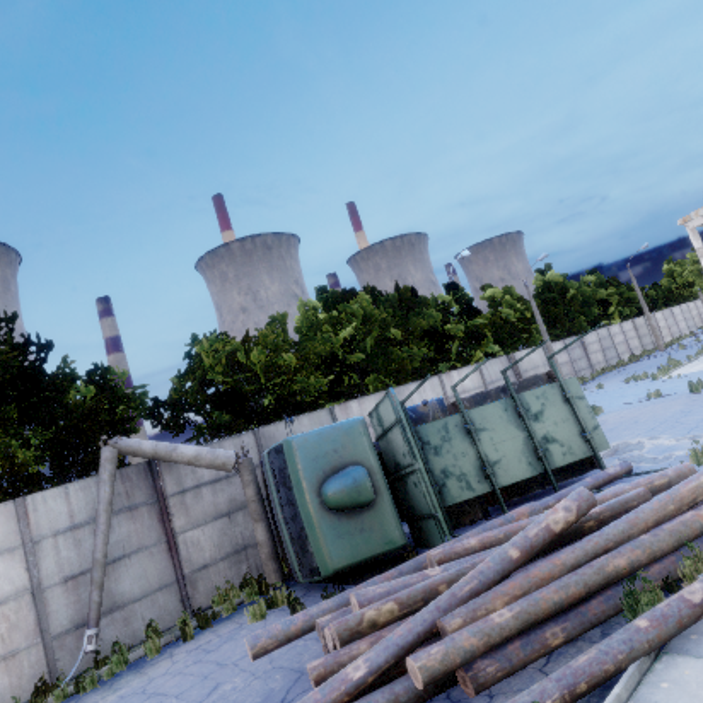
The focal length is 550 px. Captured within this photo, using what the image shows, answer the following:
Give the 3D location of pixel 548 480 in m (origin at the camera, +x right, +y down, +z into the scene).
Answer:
(4.91, 3.23, 14.41)

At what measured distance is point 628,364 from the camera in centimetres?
5091

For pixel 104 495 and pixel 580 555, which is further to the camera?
pixel 104 495

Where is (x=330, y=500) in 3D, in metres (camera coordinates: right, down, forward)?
(-0.47, 2.93, 10.97)

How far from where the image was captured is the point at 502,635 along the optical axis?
22.4ft

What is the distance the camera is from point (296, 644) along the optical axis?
379 inches

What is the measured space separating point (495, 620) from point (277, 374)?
12792 mm

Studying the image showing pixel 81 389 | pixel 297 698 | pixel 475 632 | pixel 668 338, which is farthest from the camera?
pixel 668 338

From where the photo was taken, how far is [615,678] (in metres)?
6.30

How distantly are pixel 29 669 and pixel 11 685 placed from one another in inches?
14.2

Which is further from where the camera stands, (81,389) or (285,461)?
(81,389)

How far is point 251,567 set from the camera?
14064 mm

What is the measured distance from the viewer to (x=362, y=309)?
846 inches

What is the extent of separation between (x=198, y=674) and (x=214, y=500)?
4685 mm

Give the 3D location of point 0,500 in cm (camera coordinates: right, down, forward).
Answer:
(-1033, 437, 1559)

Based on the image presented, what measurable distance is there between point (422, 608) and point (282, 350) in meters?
11.0

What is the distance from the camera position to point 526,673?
6855 millimetres

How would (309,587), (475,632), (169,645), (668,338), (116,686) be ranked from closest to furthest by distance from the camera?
(475,632) → (116,686) → (169,645) → (309,587) → (668,338)

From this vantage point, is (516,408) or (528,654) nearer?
(528,654)

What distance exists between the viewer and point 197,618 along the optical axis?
465 inches

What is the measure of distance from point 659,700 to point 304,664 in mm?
4997

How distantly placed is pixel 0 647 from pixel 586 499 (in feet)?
35.8

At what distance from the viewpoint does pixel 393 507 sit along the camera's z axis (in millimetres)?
11367
